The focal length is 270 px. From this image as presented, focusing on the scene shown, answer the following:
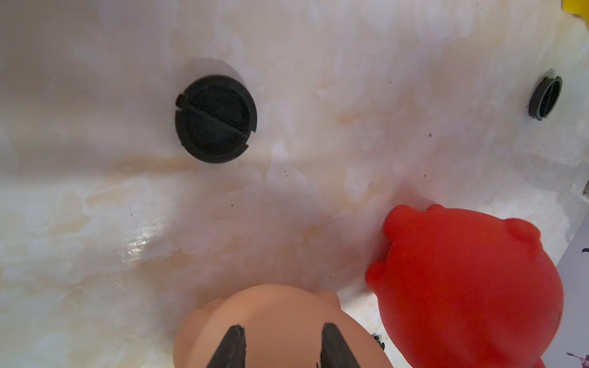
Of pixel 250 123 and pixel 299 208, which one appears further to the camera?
pixel 299 208

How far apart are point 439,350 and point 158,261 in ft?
0.576

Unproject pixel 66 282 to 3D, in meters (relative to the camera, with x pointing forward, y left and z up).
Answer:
(0.110, 0.100, -0.040)

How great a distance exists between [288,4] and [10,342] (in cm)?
18.3

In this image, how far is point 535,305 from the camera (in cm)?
15.8

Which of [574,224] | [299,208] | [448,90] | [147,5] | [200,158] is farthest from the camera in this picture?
[574,224]

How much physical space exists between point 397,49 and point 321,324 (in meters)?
0.145

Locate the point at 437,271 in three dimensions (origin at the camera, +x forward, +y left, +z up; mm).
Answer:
(175, -90, -52)

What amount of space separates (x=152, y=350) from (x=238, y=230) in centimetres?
8.2

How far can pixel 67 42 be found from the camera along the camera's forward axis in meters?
0.085

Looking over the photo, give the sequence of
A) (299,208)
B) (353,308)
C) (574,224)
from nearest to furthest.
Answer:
(299,208) → (353,308) → (574,224)

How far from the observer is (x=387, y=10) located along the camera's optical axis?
146mm

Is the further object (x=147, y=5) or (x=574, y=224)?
(x=574, y=224)

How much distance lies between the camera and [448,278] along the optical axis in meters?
0.171

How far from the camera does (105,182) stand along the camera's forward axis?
10.5 cm

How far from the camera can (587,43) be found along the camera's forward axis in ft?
0.913

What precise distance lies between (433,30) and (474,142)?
0.113 metres

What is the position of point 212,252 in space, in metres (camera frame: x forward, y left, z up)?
(0.143, 0.045, -0.035)

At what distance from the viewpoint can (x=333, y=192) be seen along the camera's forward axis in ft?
0.572

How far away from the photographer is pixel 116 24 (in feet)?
0.297

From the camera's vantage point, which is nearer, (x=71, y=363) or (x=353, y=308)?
(x=71, y=363)

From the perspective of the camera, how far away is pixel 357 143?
16.9 centimetres

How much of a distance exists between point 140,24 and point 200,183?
0.207ft
